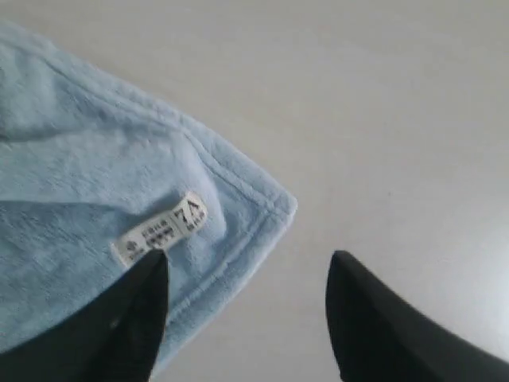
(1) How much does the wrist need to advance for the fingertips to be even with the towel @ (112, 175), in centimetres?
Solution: 11.2 cm.
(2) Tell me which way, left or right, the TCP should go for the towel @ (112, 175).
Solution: Left.
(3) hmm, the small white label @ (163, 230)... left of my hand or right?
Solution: Left.
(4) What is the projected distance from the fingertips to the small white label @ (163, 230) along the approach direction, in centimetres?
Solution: 10.4 cm.
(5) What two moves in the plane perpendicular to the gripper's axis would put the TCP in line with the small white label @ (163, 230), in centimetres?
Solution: Left: 5.1 cm, down: 3.9 cm.
